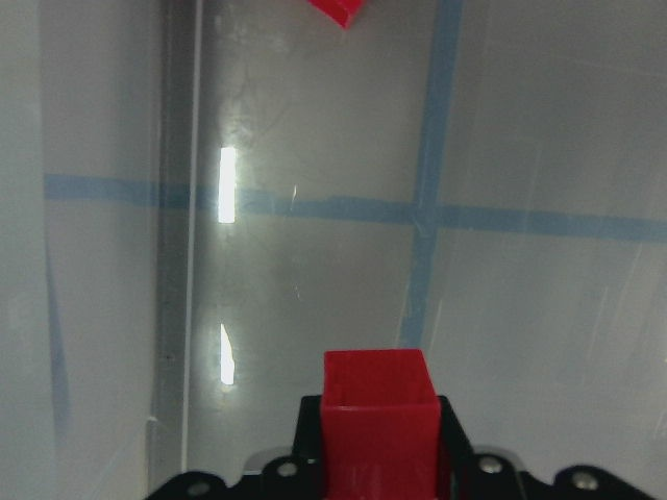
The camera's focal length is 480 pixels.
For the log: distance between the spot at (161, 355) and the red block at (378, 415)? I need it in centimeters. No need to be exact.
13
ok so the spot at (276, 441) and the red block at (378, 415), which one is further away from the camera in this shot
spot at (276, 441)
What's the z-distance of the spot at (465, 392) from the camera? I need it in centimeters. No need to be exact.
24
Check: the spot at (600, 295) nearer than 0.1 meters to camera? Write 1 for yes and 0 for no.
0
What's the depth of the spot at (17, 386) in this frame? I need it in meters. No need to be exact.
0.16
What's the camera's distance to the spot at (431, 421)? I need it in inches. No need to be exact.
5
